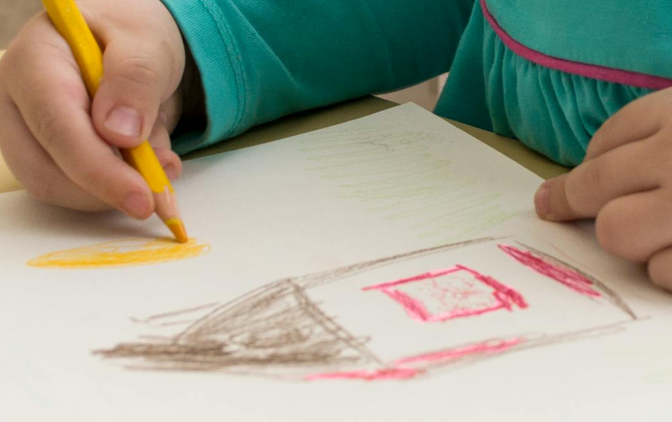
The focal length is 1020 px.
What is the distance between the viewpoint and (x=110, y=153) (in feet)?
1.24

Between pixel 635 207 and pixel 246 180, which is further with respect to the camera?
pixel 246 180

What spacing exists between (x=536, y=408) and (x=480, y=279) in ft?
0.24

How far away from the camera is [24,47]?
0.39 meters

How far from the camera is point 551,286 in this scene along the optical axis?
0.32 metres

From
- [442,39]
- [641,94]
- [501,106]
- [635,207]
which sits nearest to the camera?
[635,207]

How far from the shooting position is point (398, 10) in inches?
21.2

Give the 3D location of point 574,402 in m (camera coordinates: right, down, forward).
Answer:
(0.06, 0.05, 0.26)

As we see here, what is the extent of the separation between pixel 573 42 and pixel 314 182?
120 millimetres

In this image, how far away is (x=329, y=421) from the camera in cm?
25

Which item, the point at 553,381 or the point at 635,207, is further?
the point at 635,207

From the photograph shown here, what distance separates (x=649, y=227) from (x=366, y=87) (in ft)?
0.76

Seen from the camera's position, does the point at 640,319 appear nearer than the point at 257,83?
Yes

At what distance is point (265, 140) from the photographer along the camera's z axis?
1.53 feet

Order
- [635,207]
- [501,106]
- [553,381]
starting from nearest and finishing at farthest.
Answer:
[553,381] < [635,207] < [501,106]

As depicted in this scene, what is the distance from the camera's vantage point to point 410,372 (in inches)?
10.7

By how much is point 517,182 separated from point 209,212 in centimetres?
12

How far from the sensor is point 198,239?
14.3 inches

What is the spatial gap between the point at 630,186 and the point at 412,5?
25 cm

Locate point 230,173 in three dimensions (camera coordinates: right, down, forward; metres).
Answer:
(-0.04, -0.02, 0.42)

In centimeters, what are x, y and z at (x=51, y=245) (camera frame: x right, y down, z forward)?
(-10, 1, 37)

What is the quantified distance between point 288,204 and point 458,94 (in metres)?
0.18

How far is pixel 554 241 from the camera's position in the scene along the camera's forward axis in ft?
1.15
